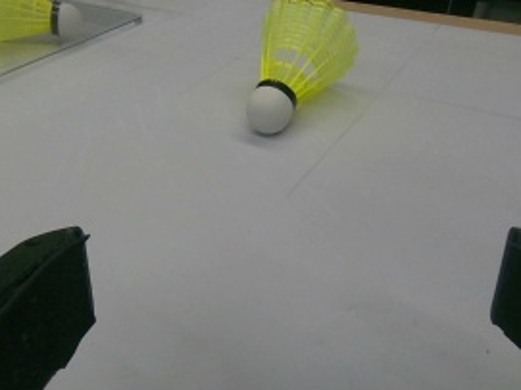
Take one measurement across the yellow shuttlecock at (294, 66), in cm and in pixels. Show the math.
Actual span ≈ 5.3 cm
Opposite edges: (262, 60), (343, 76)
Span in pixels = √((343 - 262)² + (76 - 60)²) = 83 px
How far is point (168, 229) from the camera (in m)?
0.191
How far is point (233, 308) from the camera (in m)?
0.159
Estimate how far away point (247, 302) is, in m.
0.161
